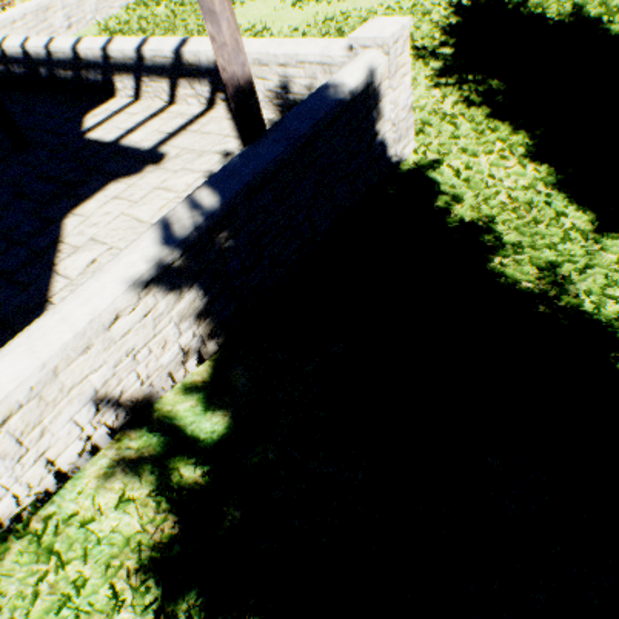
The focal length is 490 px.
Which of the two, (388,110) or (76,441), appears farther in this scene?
(388,110)

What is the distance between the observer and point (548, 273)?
4493 mm

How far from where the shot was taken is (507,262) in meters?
4.66

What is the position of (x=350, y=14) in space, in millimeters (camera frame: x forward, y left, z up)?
(9376, -777, 5686)

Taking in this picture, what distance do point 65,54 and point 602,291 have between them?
8272 millimetres

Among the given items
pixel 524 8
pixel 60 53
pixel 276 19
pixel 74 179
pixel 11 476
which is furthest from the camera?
pixel 276 19

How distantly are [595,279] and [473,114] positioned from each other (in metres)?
3.19

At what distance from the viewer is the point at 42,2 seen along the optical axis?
10840 millimetres

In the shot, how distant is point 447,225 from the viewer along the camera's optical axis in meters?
5.06

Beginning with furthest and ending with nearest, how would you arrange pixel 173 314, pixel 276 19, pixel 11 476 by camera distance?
pixel 276 19 → pixel 173 314 → pixel 11 476

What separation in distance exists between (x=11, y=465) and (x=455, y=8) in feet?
32.6

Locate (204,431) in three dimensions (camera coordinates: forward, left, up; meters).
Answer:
(3.43, 0.74, -0.85)

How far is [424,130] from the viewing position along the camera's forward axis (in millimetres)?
6401

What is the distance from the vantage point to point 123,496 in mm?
2769

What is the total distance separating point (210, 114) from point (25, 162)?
266 cm

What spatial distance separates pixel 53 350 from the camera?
274 centimetres

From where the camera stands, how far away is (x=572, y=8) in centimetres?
840

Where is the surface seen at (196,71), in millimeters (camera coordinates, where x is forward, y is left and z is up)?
(6289, 1473, 3092)

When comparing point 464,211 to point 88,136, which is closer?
point 464,211

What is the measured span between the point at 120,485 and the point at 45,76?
8.28 m

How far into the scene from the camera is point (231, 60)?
11.5 feet

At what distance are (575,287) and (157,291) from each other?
3575 mm
